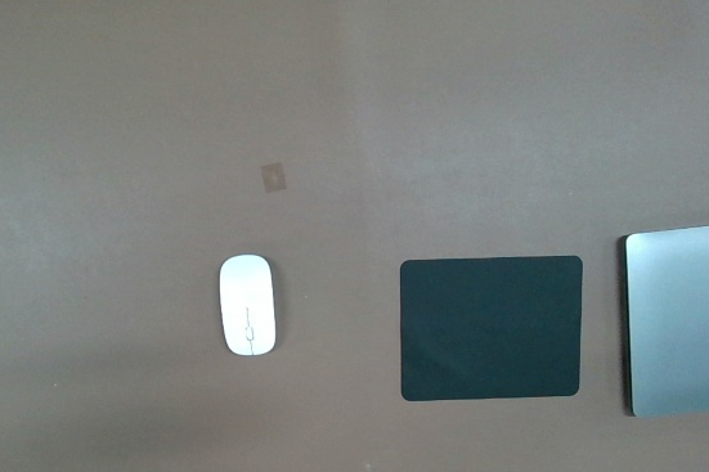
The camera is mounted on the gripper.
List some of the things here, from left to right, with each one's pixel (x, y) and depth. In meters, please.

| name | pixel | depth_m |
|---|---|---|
| white computer mouse | [246, 286] | 0.552 |
| black mouse pad | [505, 327] | 0.562 |
| silver laptop | [667, 272] | 0.551 |

